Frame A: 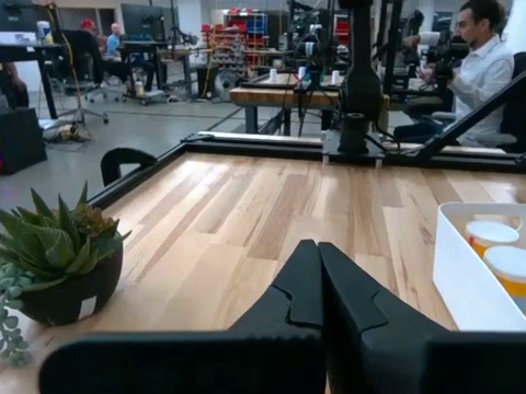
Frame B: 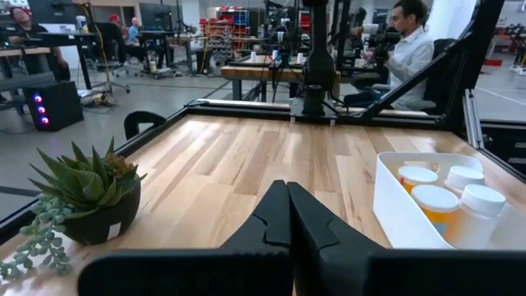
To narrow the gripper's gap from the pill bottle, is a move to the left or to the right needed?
right
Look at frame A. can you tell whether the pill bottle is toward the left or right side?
right
